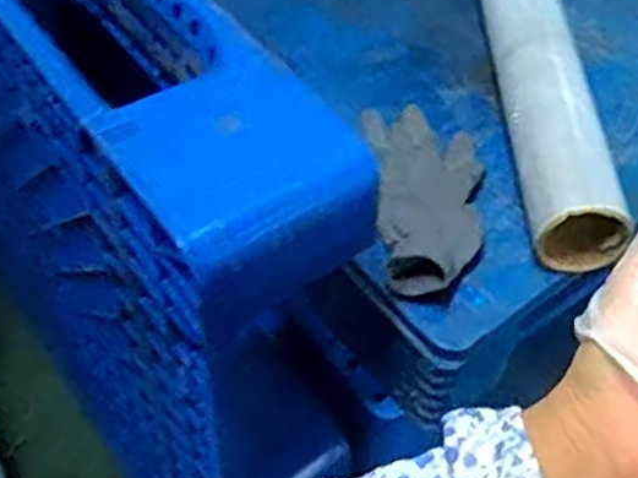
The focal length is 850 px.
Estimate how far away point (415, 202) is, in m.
0.79
